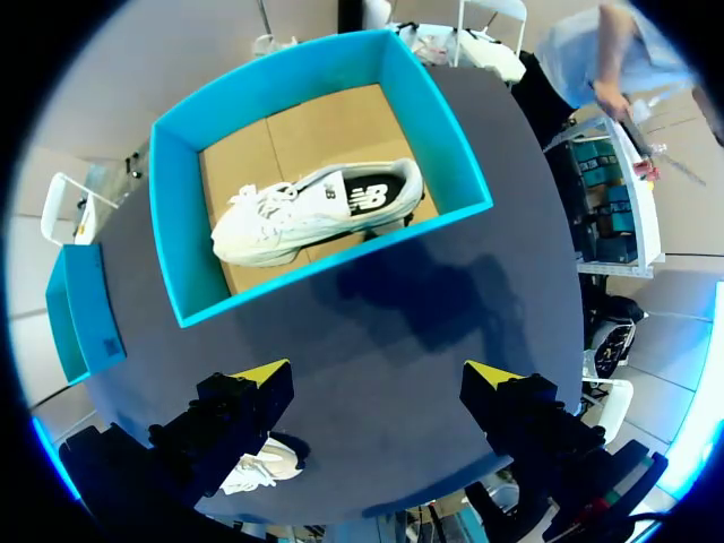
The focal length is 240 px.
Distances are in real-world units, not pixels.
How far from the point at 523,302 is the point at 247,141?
57.7cm

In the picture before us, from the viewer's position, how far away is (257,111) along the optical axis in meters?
0.28

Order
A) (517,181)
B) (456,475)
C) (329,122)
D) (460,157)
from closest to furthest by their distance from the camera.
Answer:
(460,157) → (329,122) → (517,181) → (456,475)

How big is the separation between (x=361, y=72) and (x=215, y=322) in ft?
1.60

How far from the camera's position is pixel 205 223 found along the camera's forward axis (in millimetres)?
302

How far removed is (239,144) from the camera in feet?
1.02

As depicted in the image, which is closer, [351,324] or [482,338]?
[351,324]

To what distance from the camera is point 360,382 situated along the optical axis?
0.37 metres

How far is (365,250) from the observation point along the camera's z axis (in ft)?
0.70

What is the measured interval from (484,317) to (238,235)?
15.82 inches

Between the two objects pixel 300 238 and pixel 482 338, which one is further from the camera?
pixel 482 338

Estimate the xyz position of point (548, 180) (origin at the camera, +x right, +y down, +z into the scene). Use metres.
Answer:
(0.369, -0.212, 0.388)

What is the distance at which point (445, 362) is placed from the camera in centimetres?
38.1

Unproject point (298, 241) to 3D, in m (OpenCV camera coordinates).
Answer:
(-0.093, -0.042, 0.264)

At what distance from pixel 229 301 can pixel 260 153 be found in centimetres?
26.1

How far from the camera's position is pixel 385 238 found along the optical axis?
0.703 ft

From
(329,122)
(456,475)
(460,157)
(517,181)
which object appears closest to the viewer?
(460,157)

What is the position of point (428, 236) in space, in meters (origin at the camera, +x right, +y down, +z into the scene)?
(0.078, -0.064, 0.363)

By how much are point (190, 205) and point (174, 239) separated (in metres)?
0.08

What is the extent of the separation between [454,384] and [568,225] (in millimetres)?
425

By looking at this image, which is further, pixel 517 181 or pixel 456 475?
pixel 456 475

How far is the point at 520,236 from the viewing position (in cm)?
38.4

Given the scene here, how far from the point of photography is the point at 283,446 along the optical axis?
329 mm
